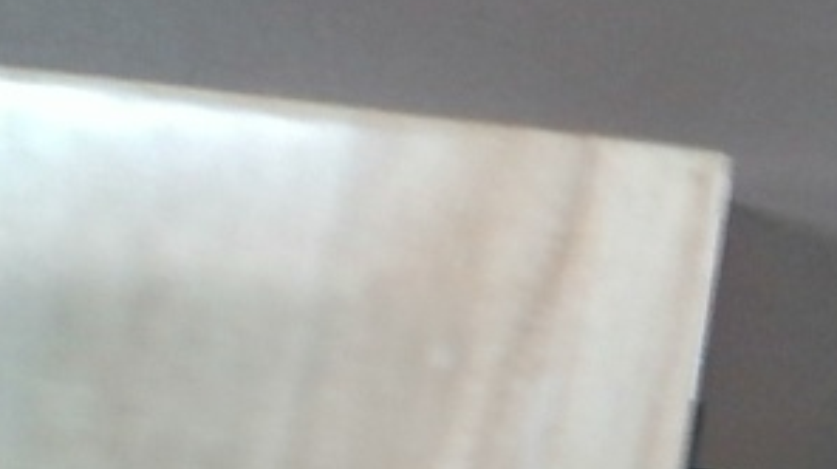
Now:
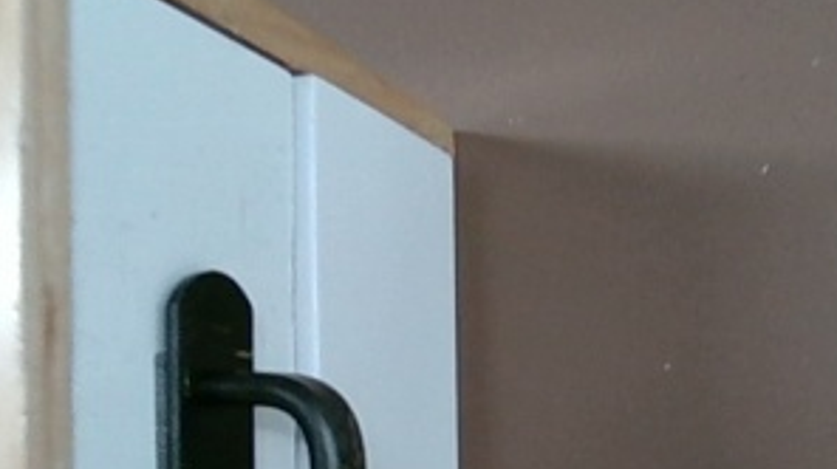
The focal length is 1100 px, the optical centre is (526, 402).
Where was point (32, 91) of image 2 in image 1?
[705, 327]
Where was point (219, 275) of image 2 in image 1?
[701, 404]
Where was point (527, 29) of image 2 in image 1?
[781, 118]
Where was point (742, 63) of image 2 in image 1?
out of view
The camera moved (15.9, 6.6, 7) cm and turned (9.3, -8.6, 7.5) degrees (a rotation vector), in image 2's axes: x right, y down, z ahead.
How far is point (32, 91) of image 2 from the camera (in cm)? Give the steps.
Match in image 1: (705, 327)
Lens distortion: small
Corrected for the turn = (705, 327) rotated by (-9.3, 8.6, -7.5) degrees = (880, 472)
Shift in x = 880 − 32 = 848 px
Pixels from centre = 880 − 526 = 354 px
Depth = (focal length × move right − pixels from centre × move ahead) / shift = (1100 × 15.9 − 354 × 7) / 848 = (17490 − 2478) / 848 = 15012 / 848 = 17.7 cm
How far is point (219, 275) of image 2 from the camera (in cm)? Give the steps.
Match in image 1: (701, 404)
Lens distortion: small
Corrected for the turn = (701, 404) rotated by (-9.3, 8.6, -7.5) degrees = (890, 552)
Shift in x = 890 − 219 = 671 px
Pixels from centre = 890 − 526 = 364 px
Depth = (focal length × move right − pixels from centre × move ahead) / shift = (1100 × 15.9 − 364 × 7) / 671 = (17490 − 2548) / 671 = 14942 / 671 = 22.3 cm
